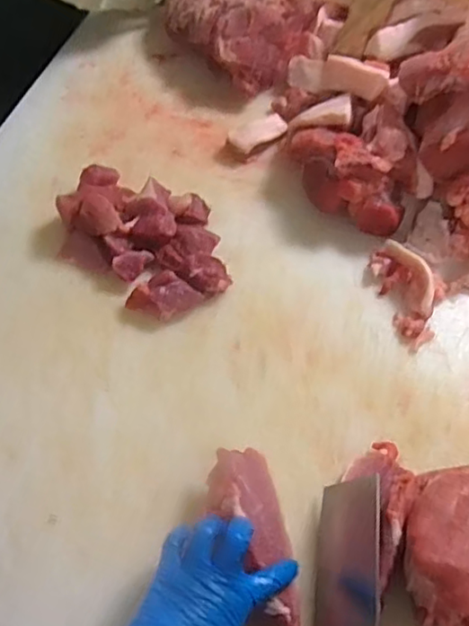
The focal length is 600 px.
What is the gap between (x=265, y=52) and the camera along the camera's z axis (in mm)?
798

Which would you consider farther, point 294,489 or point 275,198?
point 275,198

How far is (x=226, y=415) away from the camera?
601 mm

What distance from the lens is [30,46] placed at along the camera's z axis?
36.81 inches

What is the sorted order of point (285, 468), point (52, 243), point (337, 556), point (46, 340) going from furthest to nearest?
1. point (52, 243)
2. point (46, 340)
3. point (285, 468)
4. point (337, 556)

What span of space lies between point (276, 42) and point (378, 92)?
177 mm

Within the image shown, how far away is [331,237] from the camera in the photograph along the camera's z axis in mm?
710

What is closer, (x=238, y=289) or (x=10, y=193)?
(x=238, y=289)

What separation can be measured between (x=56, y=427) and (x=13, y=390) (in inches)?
2.56

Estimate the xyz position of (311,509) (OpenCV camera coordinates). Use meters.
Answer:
(0.071, 0.182, 0.552)

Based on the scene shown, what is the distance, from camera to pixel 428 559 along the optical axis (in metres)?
0.468

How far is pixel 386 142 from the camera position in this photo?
67.0 cm

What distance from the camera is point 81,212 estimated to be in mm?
673

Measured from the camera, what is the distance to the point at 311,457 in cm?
58.0

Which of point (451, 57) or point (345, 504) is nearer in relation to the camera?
point (345, 504)

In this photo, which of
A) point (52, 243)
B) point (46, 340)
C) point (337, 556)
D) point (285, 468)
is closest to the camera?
point (337, 556)

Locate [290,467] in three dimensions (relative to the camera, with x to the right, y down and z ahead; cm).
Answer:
(5.4, 14.9, 57.7)

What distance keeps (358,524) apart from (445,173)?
412mm

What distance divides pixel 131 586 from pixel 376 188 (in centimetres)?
47.7

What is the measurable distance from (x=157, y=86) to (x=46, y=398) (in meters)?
0.485

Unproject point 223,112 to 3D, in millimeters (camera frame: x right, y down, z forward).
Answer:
(-15, -271, 816)

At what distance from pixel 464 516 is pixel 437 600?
70 millimetres

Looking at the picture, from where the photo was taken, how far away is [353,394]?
1.993 ft
